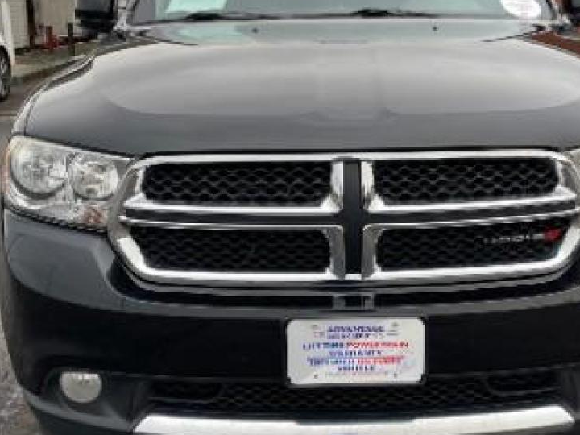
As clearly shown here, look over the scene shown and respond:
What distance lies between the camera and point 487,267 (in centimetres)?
215

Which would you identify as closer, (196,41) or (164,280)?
(164,280)

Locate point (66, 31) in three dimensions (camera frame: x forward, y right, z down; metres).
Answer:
(19.46, -4.72, -3.95)

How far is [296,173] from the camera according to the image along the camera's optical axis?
215cm

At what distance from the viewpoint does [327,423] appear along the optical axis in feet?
7.09

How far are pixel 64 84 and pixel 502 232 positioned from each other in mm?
1351

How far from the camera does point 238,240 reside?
2.17 metres

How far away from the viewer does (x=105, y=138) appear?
2.25m

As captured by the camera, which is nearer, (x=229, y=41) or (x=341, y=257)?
(x=341, y=257)

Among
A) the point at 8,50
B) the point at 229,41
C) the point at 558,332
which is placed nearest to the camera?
the point at 558,332

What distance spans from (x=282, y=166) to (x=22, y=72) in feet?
41.6

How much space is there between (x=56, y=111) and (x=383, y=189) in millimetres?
912

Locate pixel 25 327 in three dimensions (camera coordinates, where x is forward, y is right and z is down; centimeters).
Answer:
(230, -65, 27)

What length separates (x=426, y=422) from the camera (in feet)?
7.04

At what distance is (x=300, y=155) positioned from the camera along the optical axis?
2.12 metres

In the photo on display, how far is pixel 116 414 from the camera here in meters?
2.27

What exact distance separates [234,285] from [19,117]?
89 cm

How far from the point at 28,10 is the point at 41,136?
17.1 metres

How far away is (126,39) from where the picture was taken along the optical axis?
319 cm

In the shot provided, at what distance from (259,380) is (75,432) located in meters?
0.52

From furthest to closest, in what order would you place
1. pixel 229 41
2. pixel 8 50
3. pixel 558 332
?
pixel 8 50 > pixel 229 41 > pixel 558 332

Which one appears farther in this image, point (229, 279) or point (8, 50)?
point (8, 50)

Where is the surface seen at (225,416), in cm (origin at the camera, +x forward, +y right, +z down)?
(221, -15, 48)
